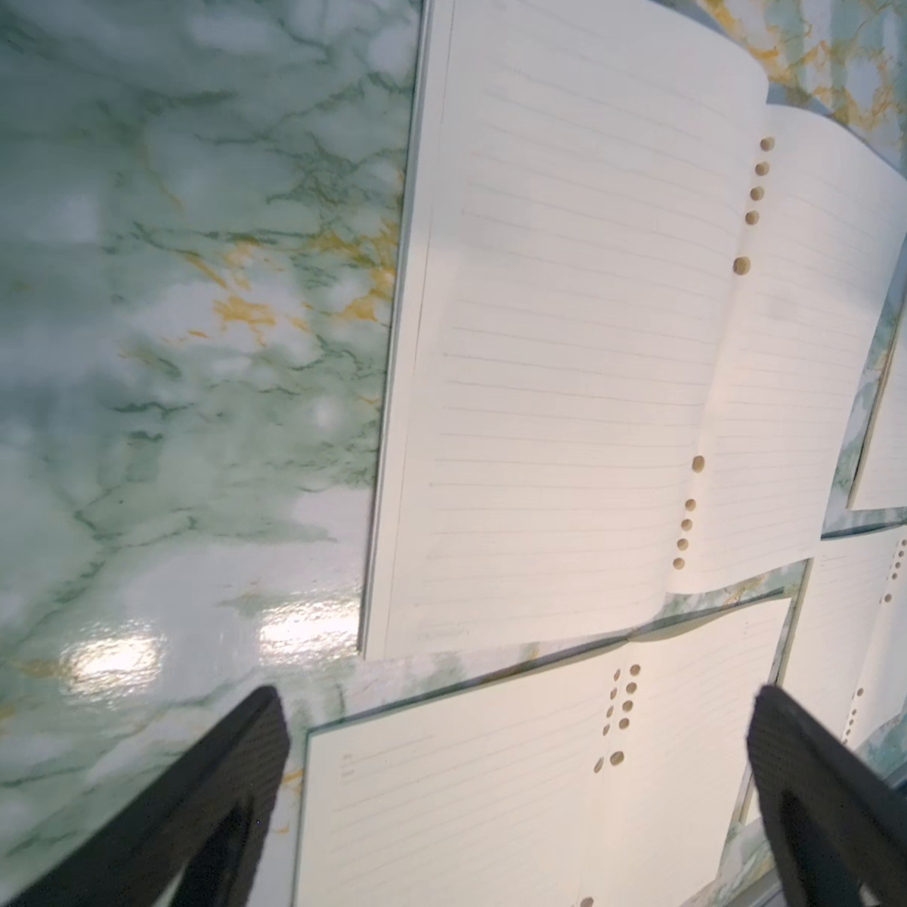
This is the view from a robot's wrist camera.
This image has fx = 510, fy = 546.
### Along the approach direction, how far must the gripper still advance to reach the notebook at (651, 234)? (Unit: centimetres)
Looks like 15.2 cm.

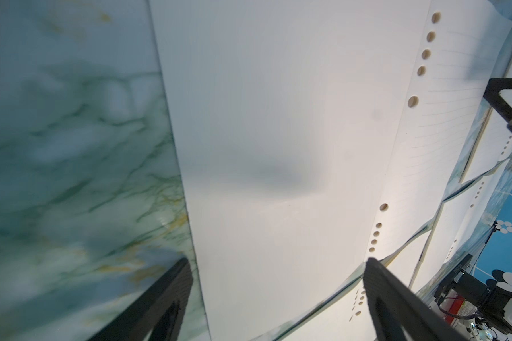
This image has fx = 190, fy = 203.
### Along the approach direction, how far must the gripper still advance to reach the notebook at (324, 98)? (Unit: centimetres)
Looks like 4.1 cm.

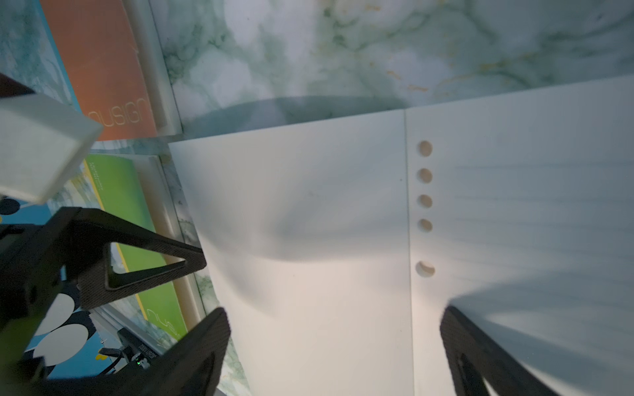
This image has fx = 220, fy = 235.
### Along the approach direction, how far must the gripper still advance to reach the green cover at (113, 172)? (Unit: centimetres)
Looks like 13.0 cm.

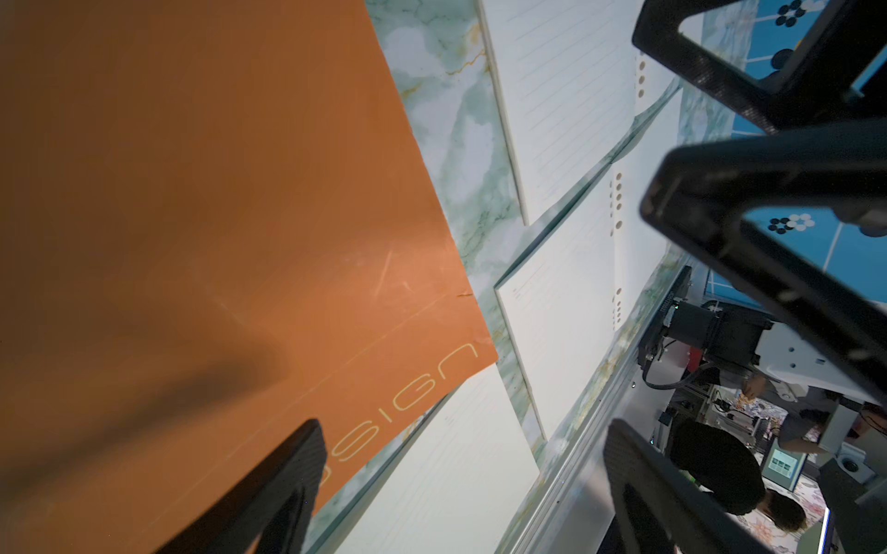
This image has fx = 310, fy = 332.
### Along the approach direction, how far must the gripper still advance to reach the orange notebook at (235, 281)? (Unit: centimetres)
Looks like 2.2 cm.

